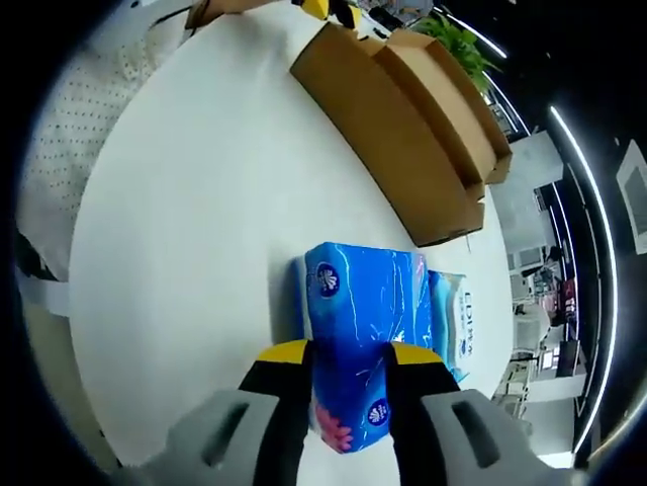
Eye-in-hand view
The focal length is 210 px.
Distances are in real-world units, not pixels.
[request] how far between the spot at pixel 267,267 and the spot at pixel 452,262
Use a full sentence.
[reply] In the real scene, the spot at pixel 267,267 and the spot at pixel 452,262 are separated by 0.304 m, point to point.
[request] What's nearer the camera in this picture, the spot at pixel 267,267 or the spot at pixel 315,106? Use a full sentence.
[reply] Of the two, the spot at pixel 267,267 and the spot at pixel 315,106, the one nearest the camera is the spot at pixel 267,267.
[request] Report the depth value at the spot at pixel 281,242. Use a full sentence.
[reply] The z-distance from the camera to the spot at pixel 281,242 is 0.152 m.
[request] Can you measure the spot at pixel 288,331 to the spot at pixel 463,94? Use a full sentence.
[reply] The spot at pixel 463,94 lies at a distance from the spot at pixel 288,331 of about 0.500 m.
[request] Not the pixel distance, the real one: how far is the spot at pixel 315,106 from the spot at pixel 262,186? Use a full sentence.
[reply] Taking depth into account, the spot at pixel 315,106 and the spot at pixel 262,186 are 0.138 m apart.
